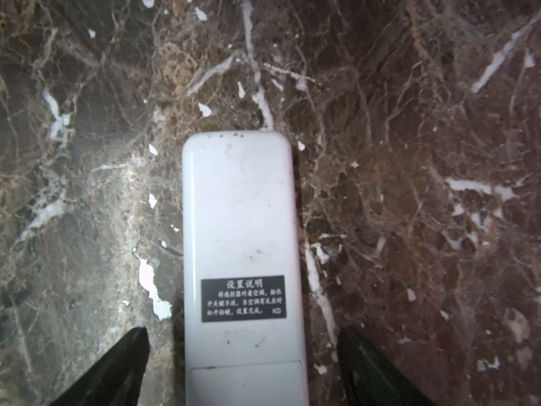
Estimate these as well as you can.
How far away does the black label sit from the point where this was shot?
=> 10.1 cm
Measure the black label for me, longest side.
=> 3.7 cm
